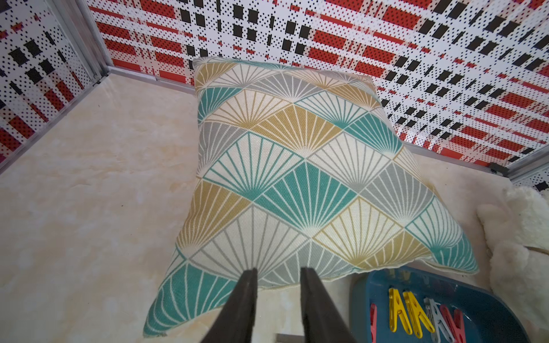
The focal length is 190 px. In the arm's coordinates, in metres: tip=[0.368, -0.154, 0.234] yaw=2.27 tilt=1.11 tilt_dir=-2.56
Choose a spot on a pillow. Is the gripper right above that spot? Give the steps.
Pillow: at (297, 165)
Going straight down, the gripper lands at: (240, 305)
Gap right in the image ≈ 0.038 m
Gap up in the image ≈ 0.117 m
Image right, in the arm's axes = (cos(yaw), sin(yaw)) = (cos(2.27), sin(2.27)) = (-0.644, 0.765)
Image up, in the arm's axes = (-sin(yaw), cos(yaw)) = (-0.765, -0.644)
Move = gap right · image right + gap up · image up = 0.038 · (-0.644, 0.765) + 0.117 · (-0.765, -0.644) = (-0.114, -0.046) m
Goal = tip + move = (0.368, -0.154) + (-0.114, -0.046) = (0.254, -0.200) m
Distance to move = √((-0.114)² + (-0.046)²) = 0.123 m
Lined up (within 0.02 m)? 0.123 ≥ 0.02, so no
